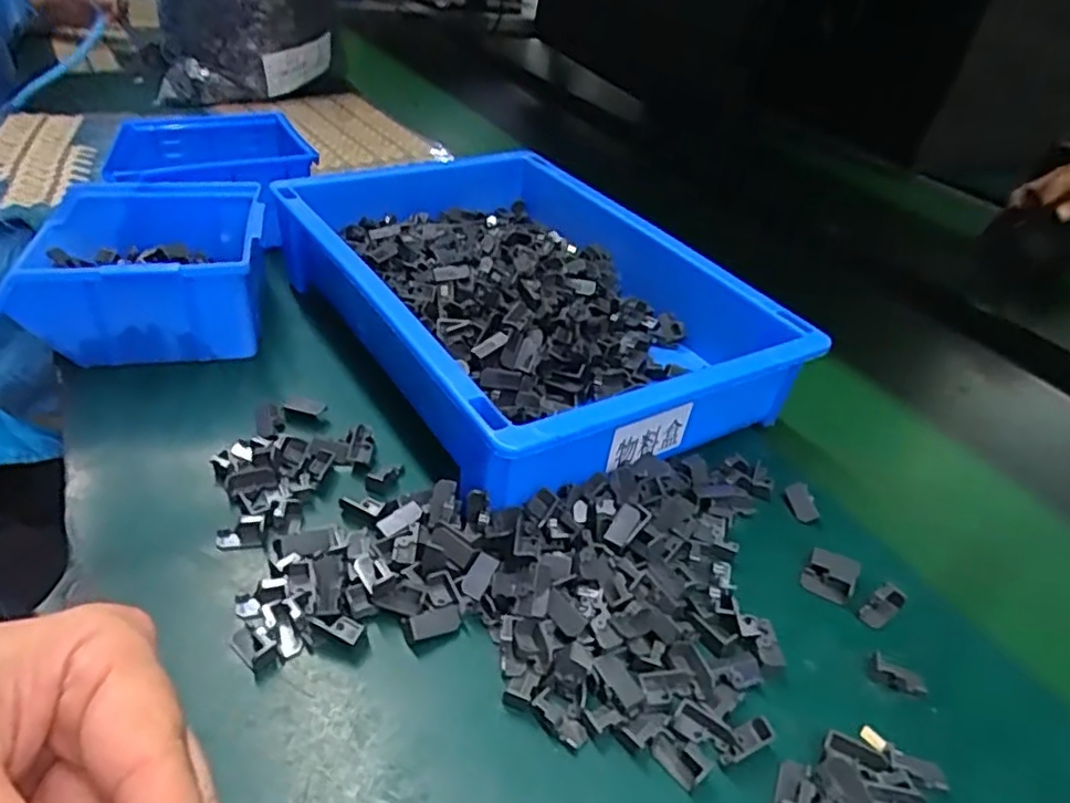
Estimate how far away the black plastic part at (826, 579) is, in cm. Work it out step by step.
Opposite edges: (804, 566), (855, 588)
Actual size ≈ 2.6 cm
Apparent size = √((855 - 804)² + (588 - 566)²) = 56 px
Focal length ≈ 710 px
Distance = focal length · actual size / apparent size = 710 · 2.6 / 56 = 33.0 cm
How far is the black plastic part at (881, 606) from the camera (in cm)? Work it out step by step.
Opposite edges: (898, 587), (865, 625)
Actual size ≈ 2.2 cm
Apparent size = √((898 - 865)² + (625 - 587)²) = 50 px
Distance = focal length · actual size / apparent size = 710 · 2.2 / 50 = 31.2 cm
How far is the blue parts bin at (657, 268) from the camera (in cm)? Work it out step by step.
Opposite edges: (280, 181), (699, 444)
Actual size ≈ 31.6 cm
Apparent size = √((699 - 280)² + (444 - 181)²) = 495 px
Distance = focal length · actual size / apparent size = 710 · 31.6 / 495 = 45.3 cm
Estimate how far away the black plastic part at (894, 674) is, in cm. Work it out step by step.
Opposite edges: (867, 660), (927, 695)
Actual size ≈ 2.9 cm
Apparent size = √((927 - 867)² + (695 - 660)²) = 69 px
Distance = focal length · actual size / apparent size = 710 · 2.9 / 69 = 29.8 cm
